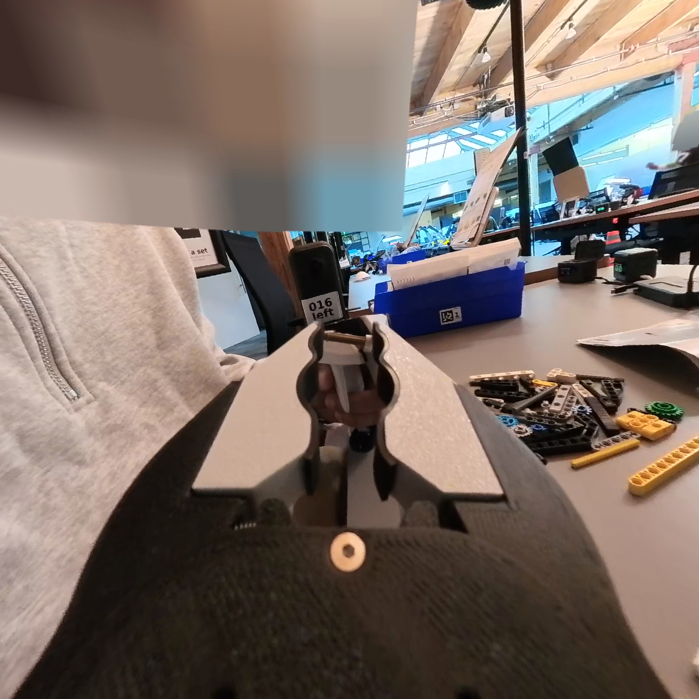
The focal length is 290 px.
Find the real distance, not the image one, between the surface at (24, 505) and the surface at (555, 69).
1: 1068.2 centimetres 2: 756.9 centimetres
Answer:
2: 756.9 centimetres
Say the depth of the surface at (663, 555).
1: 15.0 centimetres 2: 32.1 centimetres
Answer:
1: 15.0 centimetres
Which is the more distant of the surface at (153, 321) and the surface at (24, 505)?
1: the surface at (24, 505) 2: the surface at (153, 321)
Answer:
2: the surface at (153, 321)
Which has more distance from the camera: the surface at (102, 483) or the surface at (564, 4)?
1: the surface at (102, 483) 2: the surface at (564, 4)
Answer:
2: the surface at (564, 4)
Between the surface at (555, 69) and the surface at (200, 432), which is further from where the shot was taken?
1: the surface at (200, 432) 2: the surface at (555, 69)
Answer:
2: the surface at (555, 69)
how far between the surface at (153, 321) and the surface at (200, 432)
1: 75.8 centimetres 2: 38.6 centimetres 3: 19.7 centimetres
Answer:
3: 19.7 centimetres
